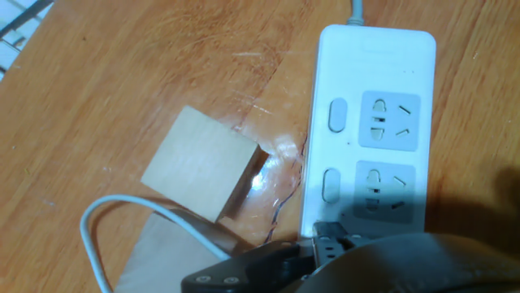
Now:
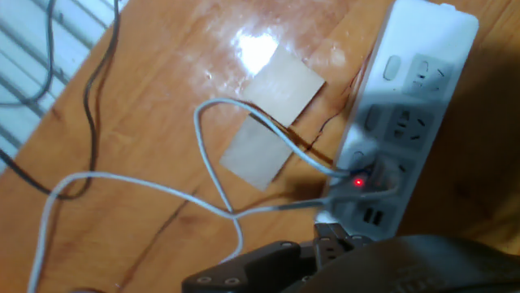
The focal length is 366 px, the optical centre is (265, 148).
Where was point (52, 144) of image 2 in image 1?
out of view
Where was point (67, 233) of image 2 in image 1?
out of view
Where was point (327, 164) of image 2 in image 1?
hidden
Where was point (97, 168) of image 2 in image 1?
out of view
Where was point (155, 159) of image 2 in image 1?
out of view
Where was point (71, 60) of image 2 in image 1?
out of view
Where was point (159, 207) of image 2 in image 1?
out of view
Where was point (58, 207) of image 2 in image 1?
out of view
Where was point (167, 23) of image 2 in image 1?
[48, 109]
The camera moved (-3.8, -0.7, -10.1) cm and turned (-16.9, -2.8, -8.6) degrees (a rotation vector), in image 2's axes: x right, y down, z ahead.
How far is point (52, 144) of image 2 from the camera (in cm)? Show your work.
Same point in image 1: out of view, so can't triangulate
Depth ≈ 37.9 cm
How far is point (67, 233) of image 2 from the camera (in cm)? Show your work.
Same point in image 1: out of view, so can't triangulate
Depth ≈ 39.5 cm
